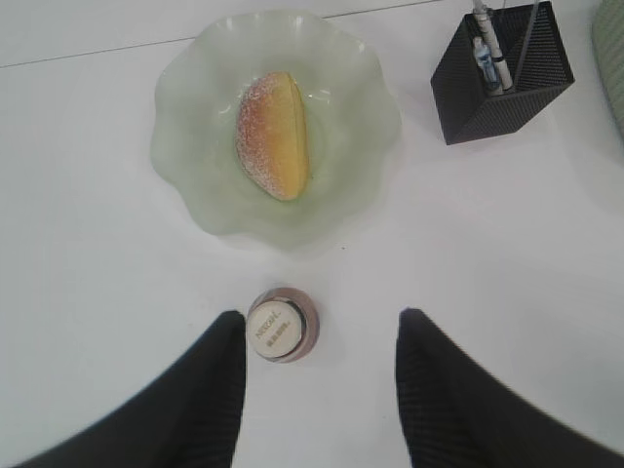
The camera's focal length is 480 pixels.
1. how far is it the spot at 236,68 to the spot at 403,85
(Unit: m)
They're about 0.167m apart.
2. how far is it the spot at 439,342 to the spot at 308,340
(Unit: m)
They're about 0.244m apart.
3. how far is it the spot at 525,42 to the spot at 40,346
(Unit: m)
They're about 0.500m apart.
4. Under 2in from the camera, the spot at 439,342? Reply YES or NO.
NO
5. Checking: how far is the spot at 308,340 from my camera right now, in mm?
About 334mm.
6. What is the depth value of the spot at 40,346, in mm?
Approximately 440mm.
